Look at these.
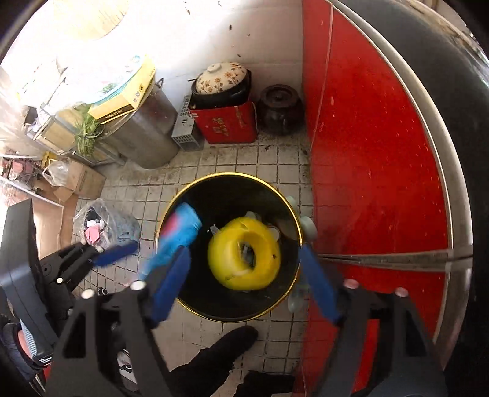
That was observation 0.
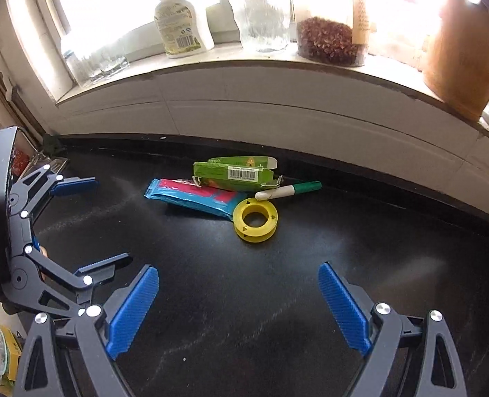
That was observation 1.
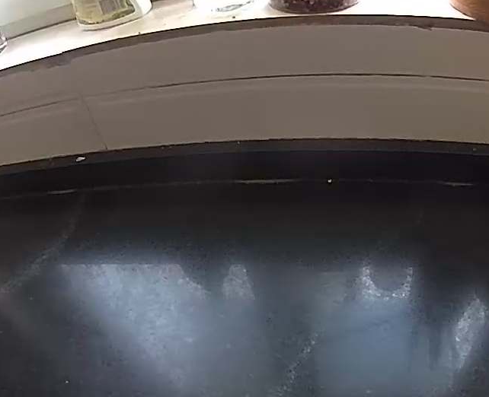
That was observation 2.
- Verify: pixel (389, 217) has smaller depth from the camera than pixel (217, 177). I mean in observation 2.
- yes
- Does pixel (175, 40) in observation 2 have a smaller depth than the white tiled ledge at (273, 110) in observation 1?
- no
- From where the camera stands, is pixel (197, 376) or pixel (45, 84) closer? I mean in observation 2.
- pixel (197, 376)
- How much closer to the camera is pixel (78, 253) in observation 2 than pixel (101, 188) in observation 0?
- 22.0 inches
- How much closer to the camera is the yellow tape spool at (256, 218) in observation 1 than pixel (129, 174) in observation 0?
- 27.8 inches
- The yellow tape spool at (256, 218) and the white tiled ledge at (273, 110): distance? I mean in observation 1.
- 5.5 inches
